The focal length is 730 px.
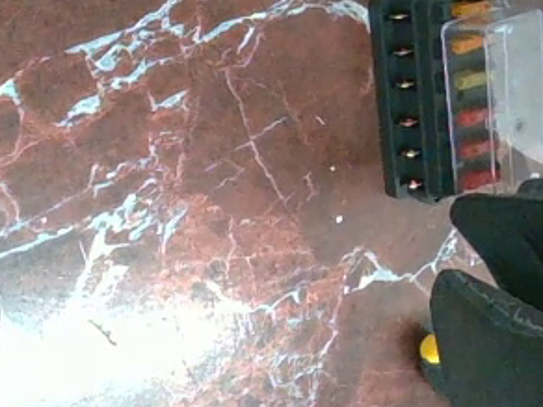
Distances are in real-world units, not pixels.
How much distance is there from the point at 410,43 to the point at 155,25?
4.50 inches

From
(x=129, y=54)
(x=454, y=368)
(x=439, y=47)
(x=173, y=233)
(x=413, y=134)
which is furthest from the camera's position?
(x=413, y=134)

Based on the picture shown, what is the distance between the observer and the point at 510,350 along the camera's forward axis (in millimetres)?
114

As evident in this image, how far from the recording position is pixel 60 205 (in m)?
0.260

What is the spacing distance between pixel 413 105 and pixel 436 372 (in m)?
0.139

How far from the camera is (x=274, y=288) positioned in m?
0.325

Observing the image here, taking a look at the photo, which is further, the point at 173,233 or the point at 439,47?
the point at 439,47

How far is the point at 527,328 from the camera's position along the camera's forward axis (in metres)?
0.112

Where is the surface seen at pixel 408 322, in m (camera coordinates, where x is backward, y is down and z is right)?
(-0.381, 0.061, 0.069)

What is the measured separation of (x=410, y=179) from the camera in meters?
0.342

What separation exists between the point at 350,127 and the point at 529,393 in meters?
0.231

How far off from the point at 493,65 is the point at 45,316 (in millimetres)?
208

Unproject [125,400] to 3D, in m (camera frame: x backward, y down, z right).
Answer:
(-0.294, 0.080, -0.060)

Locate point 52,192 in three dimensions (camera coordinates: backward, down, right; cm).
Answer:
(-25.7, -0.4, -7.9)

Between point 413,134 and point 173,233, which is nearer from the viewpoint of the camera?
point 173,233

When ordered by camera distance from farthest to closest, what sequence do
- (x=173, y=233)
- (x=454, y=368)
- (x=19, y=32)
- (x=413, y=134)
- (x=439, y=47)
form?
(x=413, y=134)
(x=439, y=47)
(x=173, y=233)
(x=19, y=32)
(x=454, y=368)

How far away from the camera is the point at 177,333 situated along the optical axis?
0.301 m

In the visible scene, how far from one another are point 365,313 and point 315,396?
4.7 centimetres

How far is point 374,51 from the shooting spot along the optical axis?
1.072ft

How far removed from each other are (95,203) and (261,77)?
85mm

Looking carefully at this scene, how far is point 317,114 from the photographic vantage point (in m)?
0.318

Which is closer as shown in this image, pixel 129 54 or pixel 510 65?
pixel 129 54

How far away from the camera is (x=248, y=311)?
320 mm
